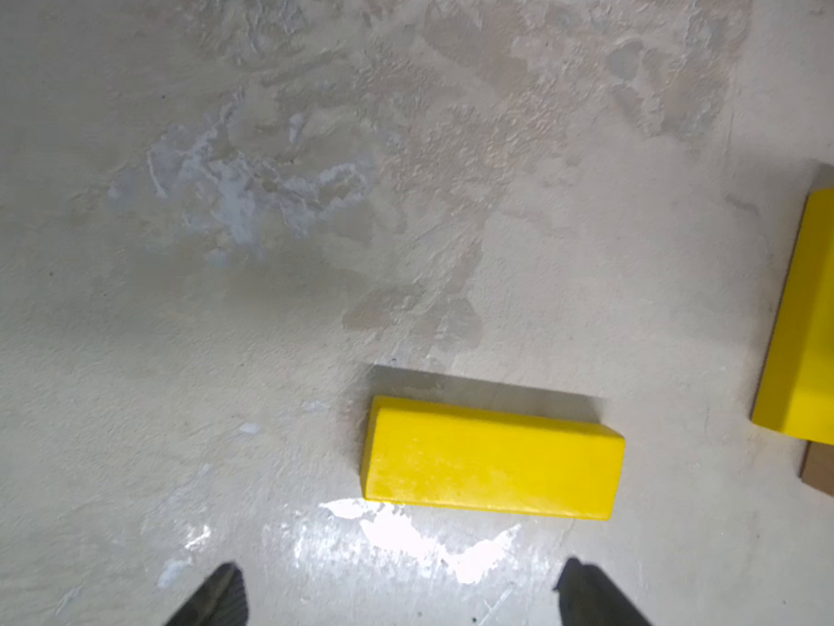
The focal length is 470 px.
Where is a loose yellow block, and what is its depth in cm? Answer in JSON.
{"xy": [493, 458], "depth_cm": 15.8}
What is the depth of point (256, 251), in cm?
15.1
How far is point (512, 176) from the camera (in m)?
0.16
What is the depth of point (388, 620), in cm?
17.4
